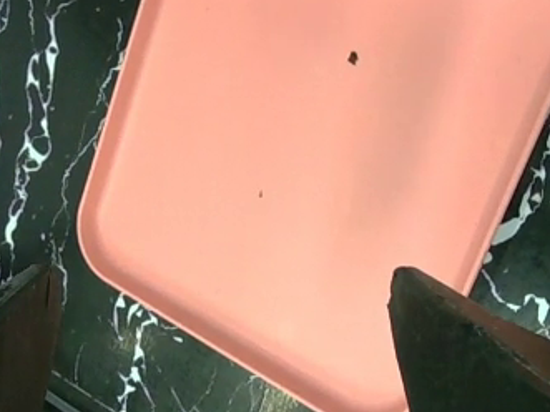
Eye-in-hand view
Question: Looking from the camera, how much further away is the point at x=47, y=208 than the point at x=266, y=358? In mm, please.
Answer: 73 mm

Question: Looking from the camera, how much further away is the point at x=203, y=102 than the point at x=456, y=178? In mm, please.
Answer: 59 mm

Question: Please give distance of the point at x=133, y=133 from the point at x=456, y=178. In mm, please.
Answer: 185 mm

Question: Estimate how far from the lens the point at x=190, y=281 is. In mm, please.
Answer: 363 mm

